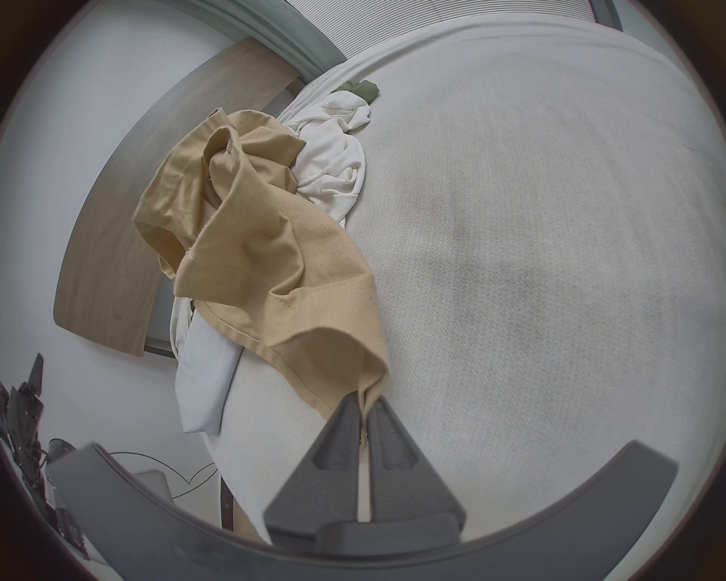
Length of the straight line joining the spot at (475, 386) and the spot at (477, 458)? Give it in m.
Around 0.034 m.
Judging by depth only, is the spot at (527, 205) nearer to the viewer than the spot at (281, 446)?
Yes.
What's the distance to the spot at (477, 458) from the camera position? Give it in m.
Around 0.062 m.
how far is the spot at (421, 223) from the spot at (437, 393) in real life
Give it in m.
Around 0.096 m.
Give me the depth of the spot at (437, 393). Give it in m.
Around 0.081 m.
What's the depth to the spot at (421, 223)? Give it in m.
Around 0.117 m.
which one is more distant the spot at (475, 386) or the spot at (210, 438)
The spot at (210, 438).
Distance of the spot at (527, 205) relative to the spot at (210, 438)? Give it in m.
Around 0.417 m.
